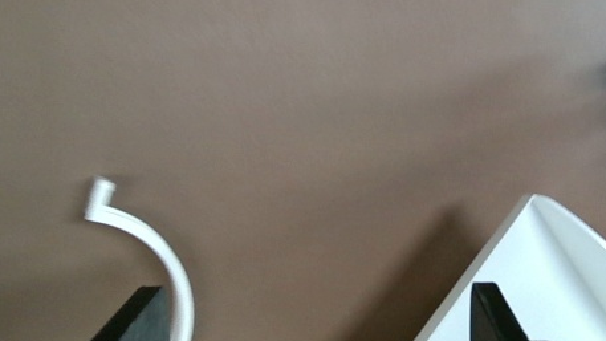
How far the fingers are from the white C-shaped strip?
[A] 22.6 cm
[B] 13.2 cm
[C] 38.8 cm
[A] 22.6 cm
